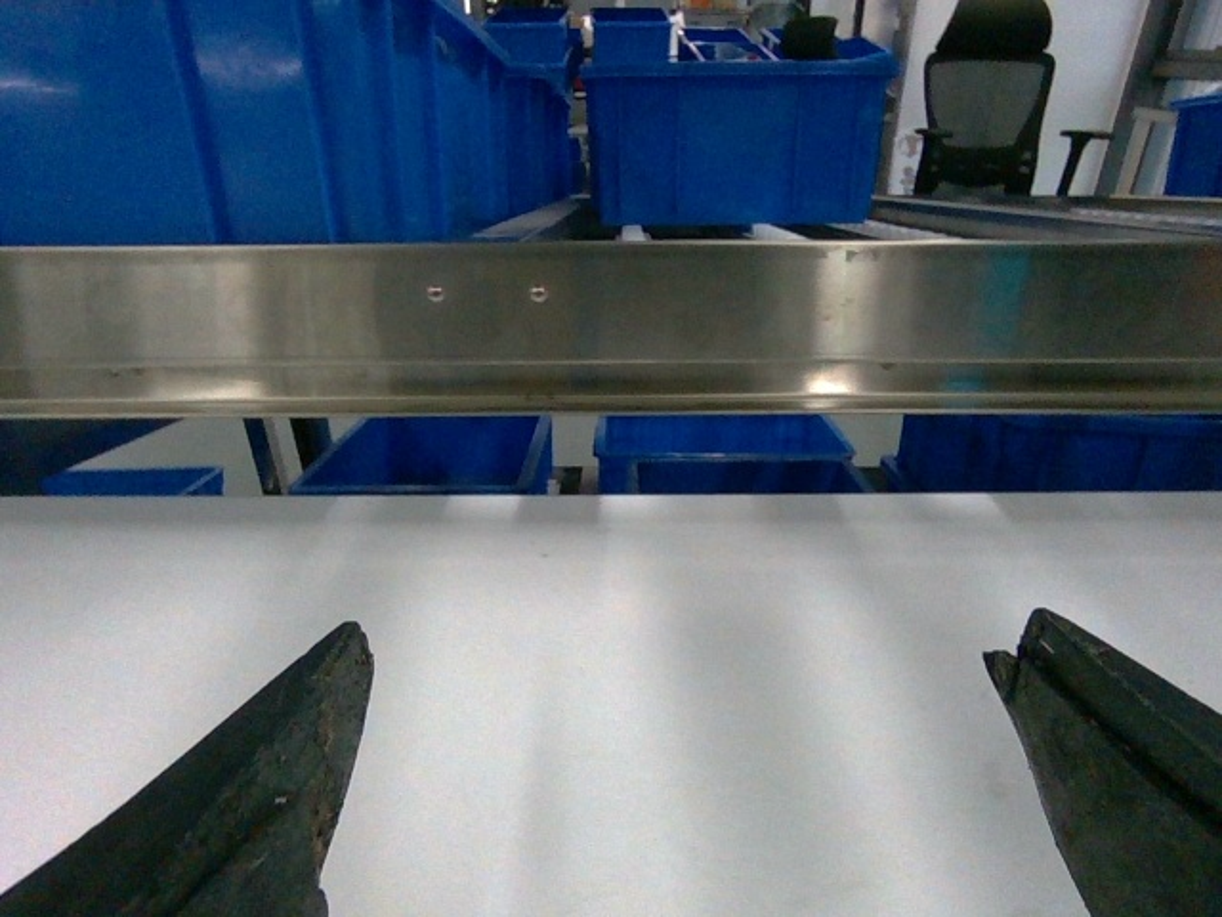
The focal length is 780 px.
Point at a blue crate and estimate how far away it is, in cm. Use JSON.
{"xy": [701, 142], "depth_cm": 87.1}
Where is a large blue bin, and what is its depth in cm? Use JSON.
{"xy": [1194, 170], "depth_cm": 121.4}
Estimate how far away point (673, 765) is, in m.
0.34
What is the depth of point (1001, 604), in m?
0.44
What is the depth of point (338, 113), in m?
0.41
